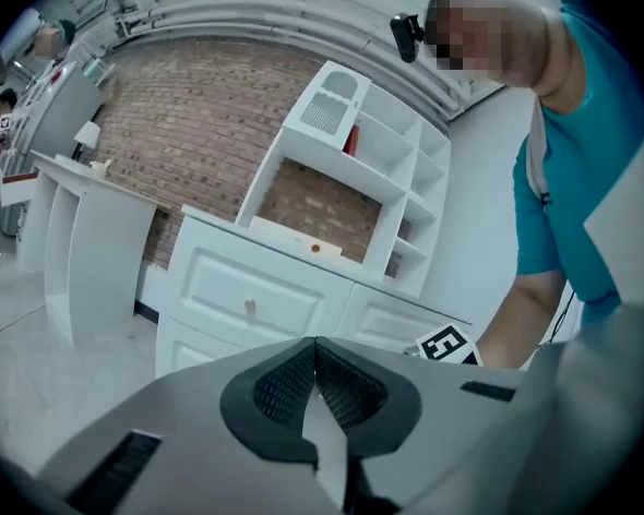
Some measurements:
top drawer position in the image: (250, 300)
